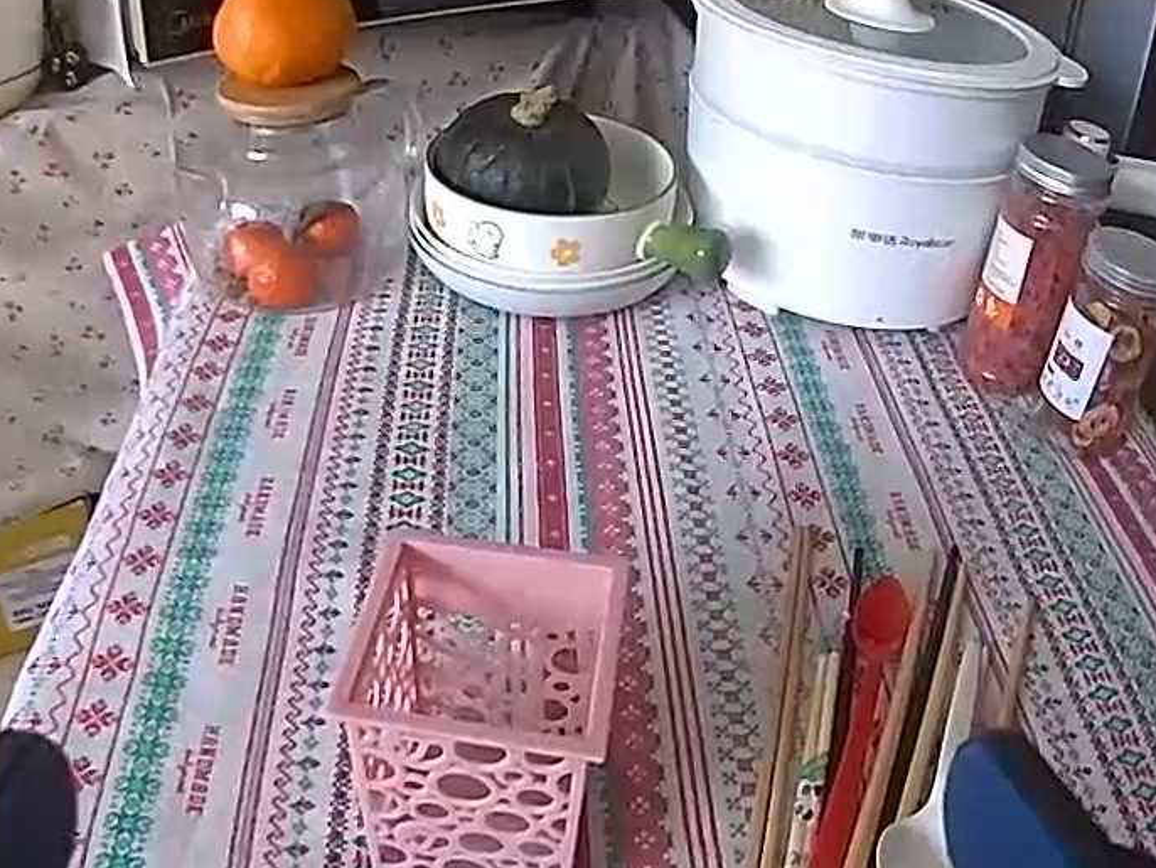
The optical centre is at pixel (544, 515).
What is the 3D position of the squash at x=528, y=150 relative to the camera, given as x, y, z in cm with axes x right, y down, z forward?
Answer: (1.3, -16.7, 56.8)
